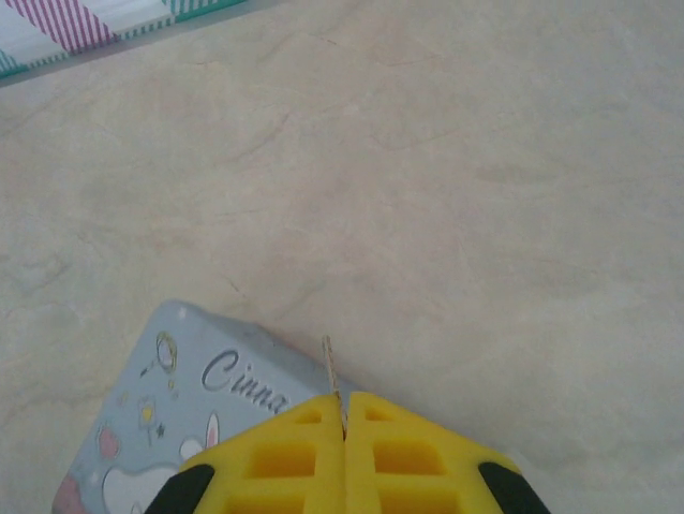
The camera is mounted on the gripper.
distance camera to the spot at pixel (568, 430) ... 0.200 m
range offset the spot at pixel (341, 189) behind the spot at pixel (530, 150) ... 0.042 m
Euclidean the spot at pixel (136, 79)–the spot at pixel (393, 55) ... 0.273 m
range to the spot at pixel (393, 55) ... 0.305 m
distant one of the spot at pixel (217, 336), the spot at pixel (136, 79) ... the spot at pixel (136, 79)
